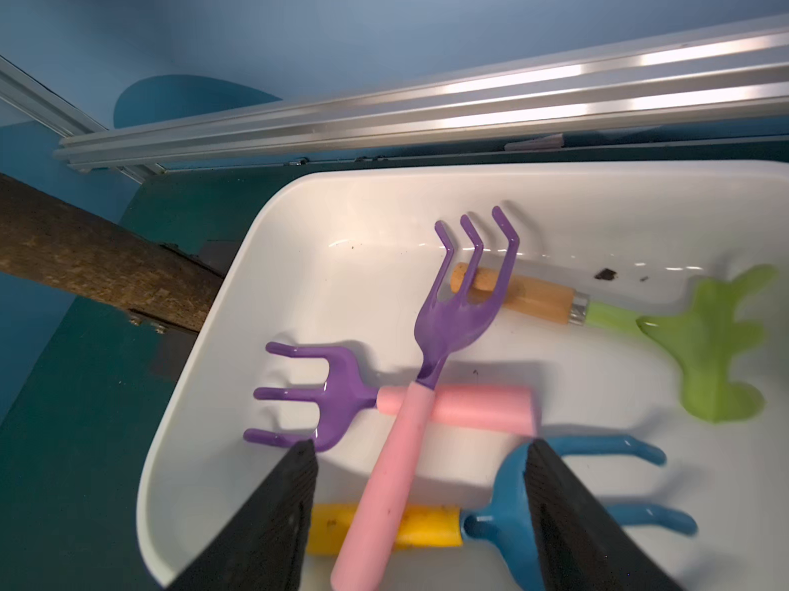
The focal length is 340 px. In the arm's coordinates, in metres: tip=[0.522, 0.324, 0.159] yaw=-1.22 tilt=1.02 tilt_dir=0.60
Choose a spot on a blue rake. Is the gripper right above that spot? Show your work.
Blue rake: pixel (494, 515)
Where the gripper would land: (491, 481)
Error right in the picture: about 0.002 m
Error up in the picture: about -0.016 m
Picture right, in the arm's axes = (cos(yaw), sin(yaw)) = (cos(-1.22), sin(-1.22)) = (0.344, -0.939)
Picture up, in the arm's axes = (-sin(yaw), cos(yaw)) = (0.939, 0.344)
Move = error right * picture right + error up * picture up = 0.002 * (0.344, -0.939) + (-0.016) * (0.939, 0.344) = (-0.014, -0.007) m
Target = tip + move = (0.522, 0.324) + (-0.014, -0.007) = (0.508, 0.317) m
Distance to move = sqrt((-0.014)^2 + (-0.007)^2) = 0.016 m
Lined up (within 0.02 m)? 0.016 < 0.02, so yes
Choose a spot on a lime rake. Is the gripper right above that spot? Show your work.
Lime rake: pixel (711, 348)
Where the gripper would land: (491, 481)
Error right in the picture: about 0.127 m
Error up in the picture: about 0.060 m
Picture right, in the arm's axes = (cos(yaw), sin(yaw)) = (cos(-1.22), sin(-1.22)) = (0.344, -0.939)
Picture up, in the arm's axes = (-sin(yaw), cos(yaw)) = (0.939, 0.344)
Move = error right * picture right + error up * picture up = 0.127 * (0.344, -0.939) + 0.060 * (0.939, 0.344) = (0.100, -0.099) m
Target = tip + move = (0.522, 0.324) + (0.100, -0.099) = (0.622, 0.225) m
Distance to move = sqrt(0.100^2 + (-0.099)^2) = 0.141 m
Lined up (within 0.02 m)? 0.141 >= 0.02, so no
